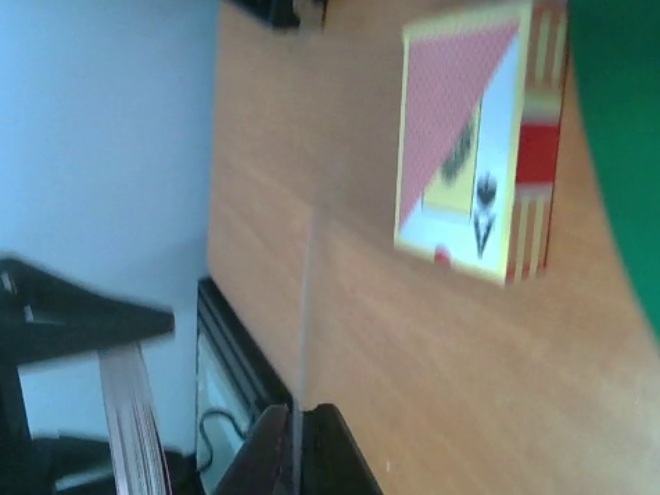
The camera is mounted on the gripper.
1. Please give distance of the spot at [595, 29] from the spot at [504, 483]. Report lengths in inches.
6.9 in
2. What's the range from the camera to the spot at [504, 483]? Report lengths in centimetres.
22.9 cm
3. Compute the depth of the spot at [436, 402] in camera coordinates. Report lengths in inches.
10.4 in
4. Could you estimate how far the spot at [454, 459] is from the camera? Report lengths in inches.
10.1 in
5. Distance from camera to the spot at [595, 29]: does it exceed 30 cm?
no
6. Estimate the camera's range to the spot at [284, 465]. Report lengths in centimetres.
6.8 cm
